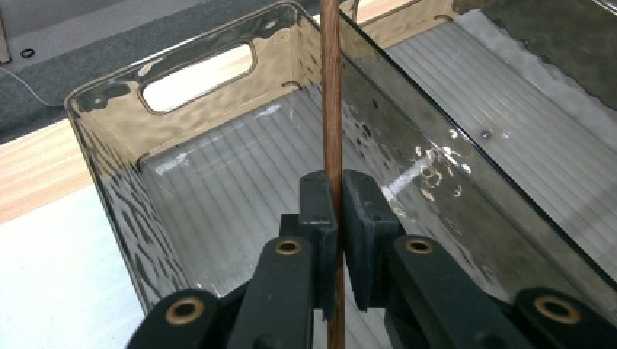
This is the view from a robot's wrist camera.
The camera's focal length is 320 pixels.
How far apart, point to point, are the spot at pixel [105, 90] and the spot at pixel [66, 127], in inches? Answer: 4.6 inches.
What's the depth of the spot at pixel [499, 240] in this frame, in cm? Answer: 15.6 centimetres.
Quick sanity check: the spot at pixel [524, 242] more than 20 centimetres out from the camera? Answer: Nope.
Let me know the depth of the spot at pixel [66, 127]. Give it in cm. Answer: 26.9 centimetres.
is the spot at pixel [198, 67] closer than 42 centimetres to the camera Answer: Yep.
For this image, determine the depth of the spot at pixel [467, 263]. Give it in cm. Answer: 19.3 centimetres.
